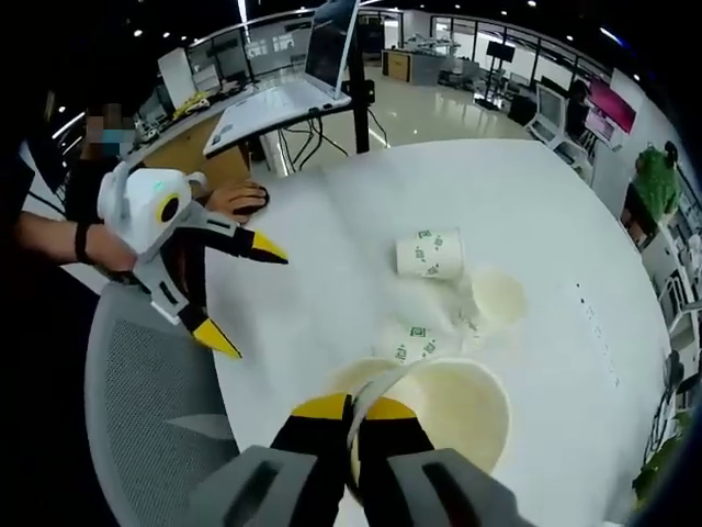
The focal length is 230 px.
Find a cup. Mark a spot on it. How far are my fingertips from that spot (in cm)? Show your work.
Where the fingertips would meet: at (372, 372), depth ≈ 12.8 cm
Cup: at (432, 253), depth ≈ 26.2 cm
Ahead = object depth - fingertip depth = 26.2 - 12.8 = 13.4 cm
Right of the fingertips ≈ 8.3 cm
Down from the fingertips ≈ -8.6 cm
Total distance = √(ahead² + right² + down²) = √(13.4² + 8.3² + (-8.6)²) = 18.0 cm
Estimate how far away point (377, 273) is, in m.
0.32
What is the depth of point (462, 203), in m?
0.38
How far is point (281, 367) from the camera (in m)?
0.26
